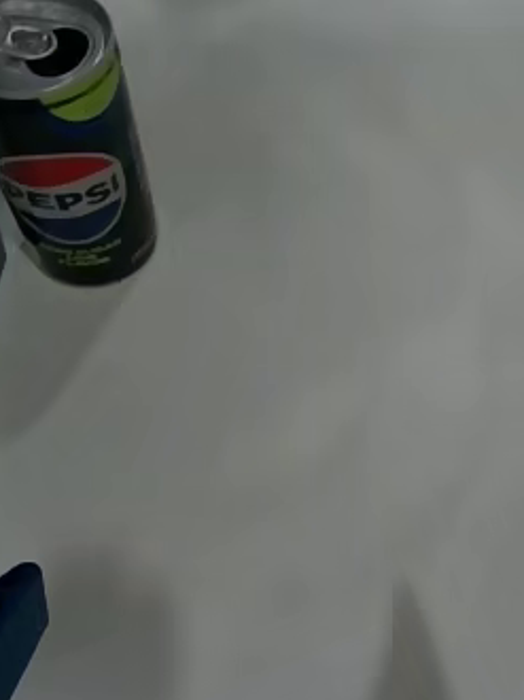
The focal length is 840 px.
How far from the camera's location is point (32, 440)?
0.30 meters

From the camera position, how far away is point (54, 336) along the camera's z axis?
1.054 ft

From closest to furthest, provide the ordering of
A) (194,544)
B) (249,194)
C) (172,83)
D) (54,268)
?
(194,544), (54,268), (249,194), (172,83)

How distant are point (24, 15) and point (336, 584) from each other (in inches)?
8.19

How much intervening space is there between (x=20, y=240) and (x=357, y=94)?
0.17 meters

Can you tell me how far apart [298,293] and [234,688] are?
0.15 m

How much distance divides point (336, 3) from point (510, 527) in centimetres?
28.1

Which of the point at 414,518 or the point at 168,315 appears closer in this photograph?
the point at 414,518

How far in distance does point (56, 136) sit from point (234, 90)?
145 millimetres

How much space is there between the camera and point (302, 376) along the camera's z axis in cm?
31.5

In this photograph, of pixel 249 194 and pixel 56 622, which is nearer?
pixel 56 622

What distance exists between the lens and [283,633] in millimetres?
268

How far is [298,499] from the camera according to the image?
0.29 metres

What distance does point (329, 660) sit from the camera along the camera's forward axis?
264 millimetres

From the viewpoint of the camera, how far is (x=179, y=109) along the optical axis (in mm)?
383

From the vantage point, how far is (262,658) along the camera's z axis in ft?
0.87

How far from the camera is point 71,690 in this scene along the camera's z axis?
0.26 m

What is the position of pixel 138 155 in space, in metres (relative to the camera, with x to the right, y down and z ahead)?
(-0.043, -0.069, 0.301)

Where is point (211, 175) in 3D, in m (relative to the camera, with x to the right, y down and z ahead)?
(-0.022, -0.075, 0.364)

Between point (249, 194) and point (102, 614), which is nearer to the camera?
point (102, 614)

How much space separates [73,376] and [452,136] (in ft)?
0.66

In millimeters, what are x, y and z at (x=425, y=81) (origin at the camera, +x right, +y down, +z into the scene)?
(79, -130, 395)

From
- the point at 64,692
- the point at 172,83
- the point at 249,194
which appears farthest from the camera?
the point at 172,83
